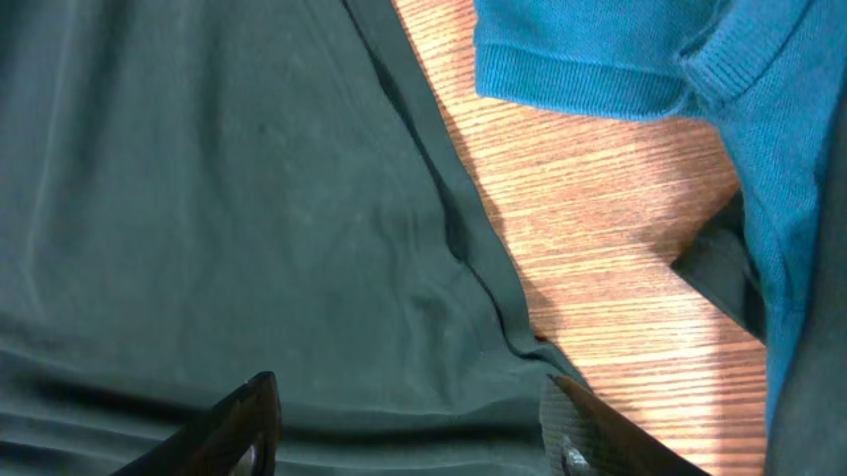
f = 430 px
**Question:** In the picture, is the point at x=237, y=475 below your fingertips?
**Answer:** yes

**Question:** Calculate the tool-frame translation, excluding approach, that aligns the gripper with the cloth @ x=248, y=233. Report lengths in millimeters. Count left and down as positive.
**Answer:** [91, 21]

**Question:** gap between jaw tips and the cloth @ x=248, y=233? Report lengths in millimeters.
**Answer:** 164

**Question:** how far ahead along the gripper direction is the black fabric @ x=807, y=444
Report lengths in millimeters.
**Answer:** 49

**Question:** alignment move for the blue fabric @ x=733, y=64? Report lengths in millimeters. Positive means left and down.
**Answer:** [-88, -66]

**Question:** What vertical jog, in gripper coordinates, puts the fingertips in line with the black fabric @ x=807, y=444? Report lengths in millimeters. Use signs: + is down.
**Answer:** 74

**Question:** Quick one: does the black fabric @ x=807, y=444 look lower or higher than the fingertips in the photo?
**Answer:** lower

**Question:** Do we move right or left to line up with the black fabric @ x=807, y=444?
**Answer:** right

